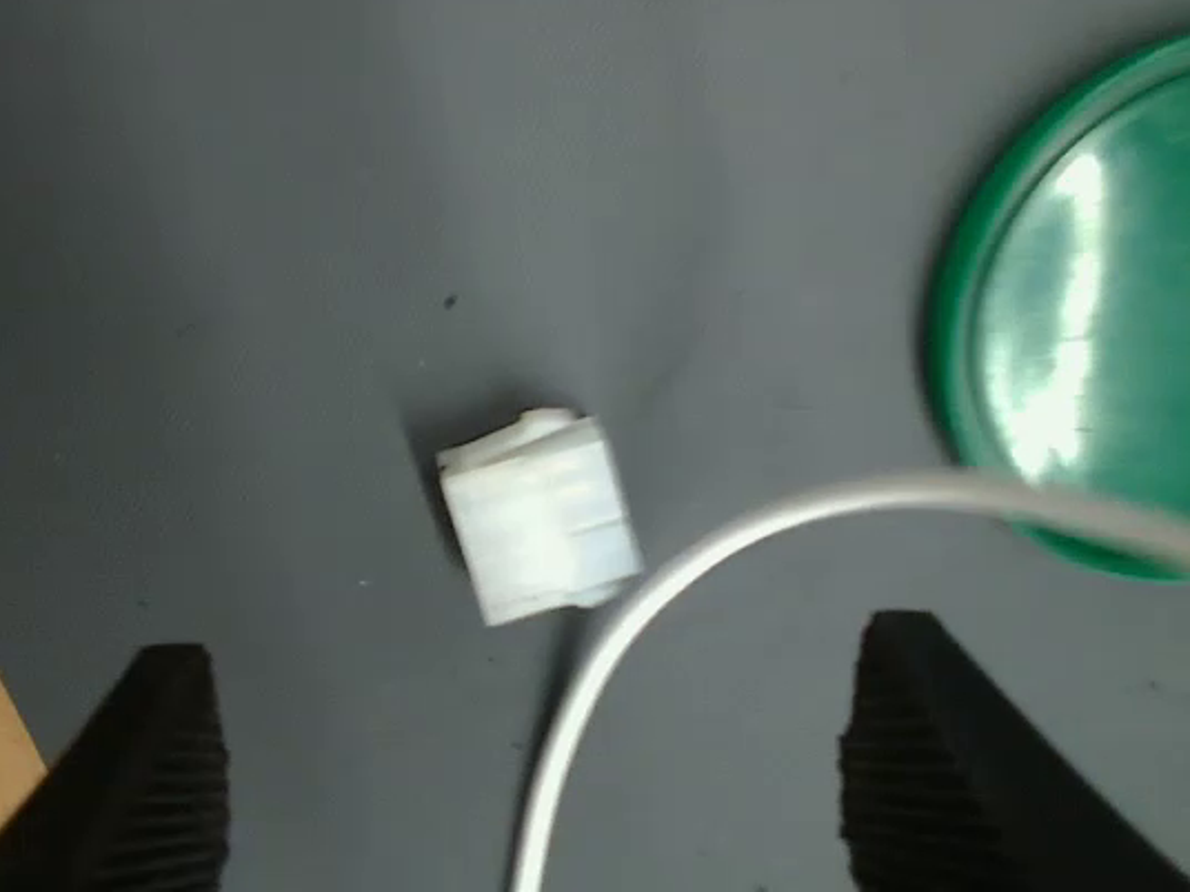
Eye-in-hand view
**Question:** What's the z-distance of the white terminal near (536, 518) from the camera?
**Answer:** 18.9 centimetres.

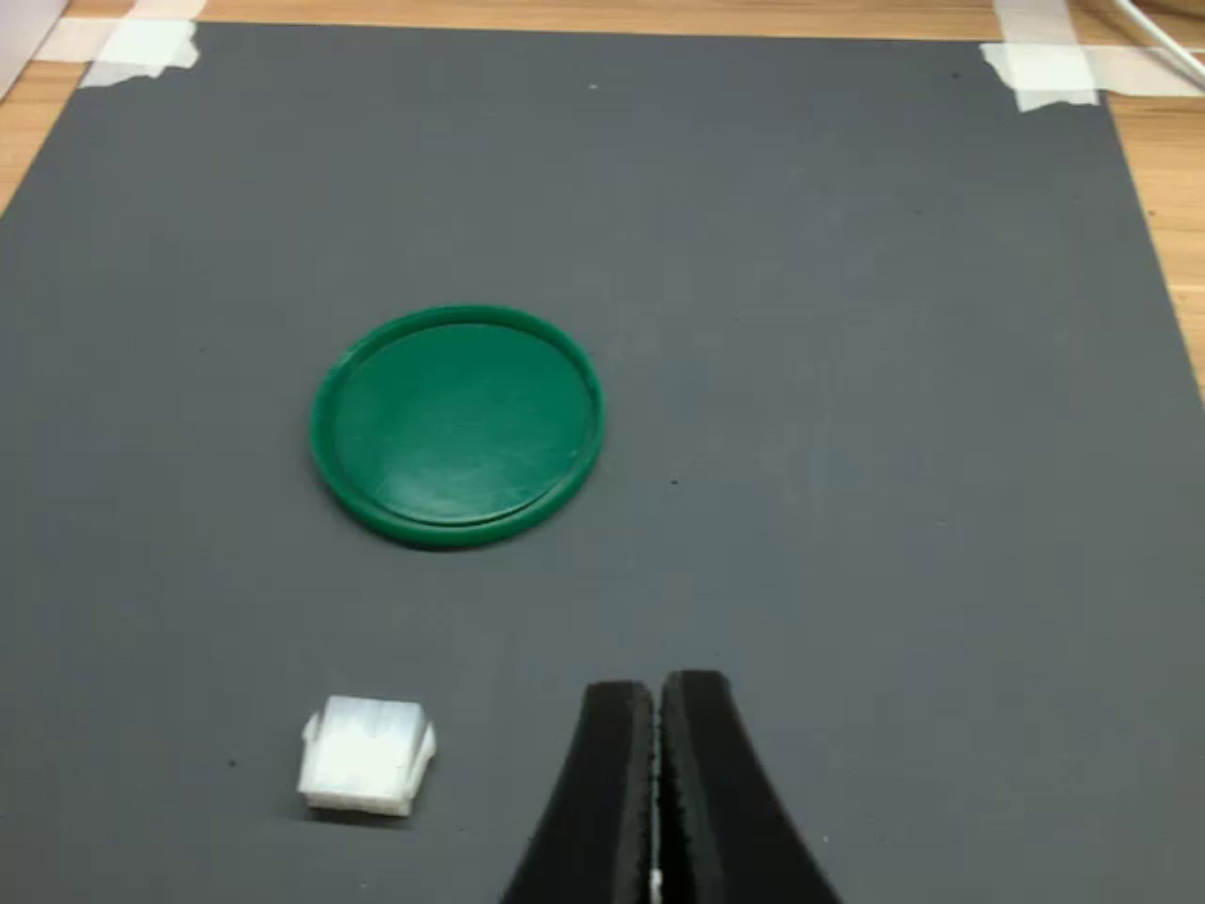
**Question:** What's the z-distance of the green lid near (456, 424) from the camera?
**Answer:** 33.7 centimetres.

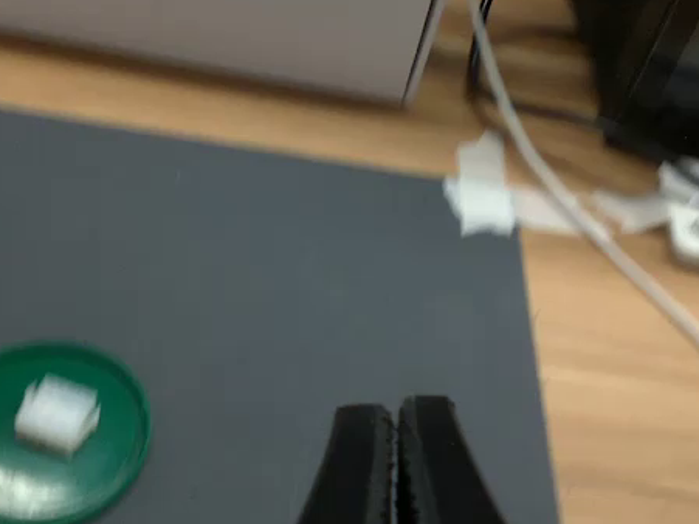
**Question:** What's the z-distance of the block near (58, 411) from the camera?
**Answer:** 38.6 centimetres.

